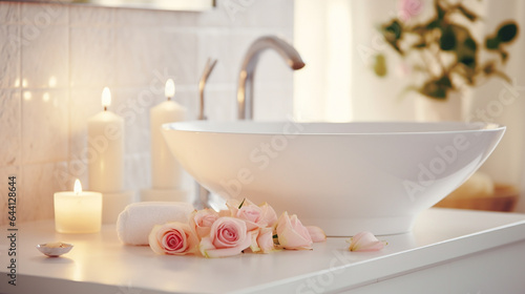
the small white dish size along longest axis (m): 0.04
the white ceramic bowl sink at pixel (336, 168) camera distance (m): 1.59
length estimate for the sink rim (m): 0.49
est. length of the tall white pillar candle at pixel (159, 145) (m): 0.16
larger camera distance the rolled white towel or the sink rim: sink rim
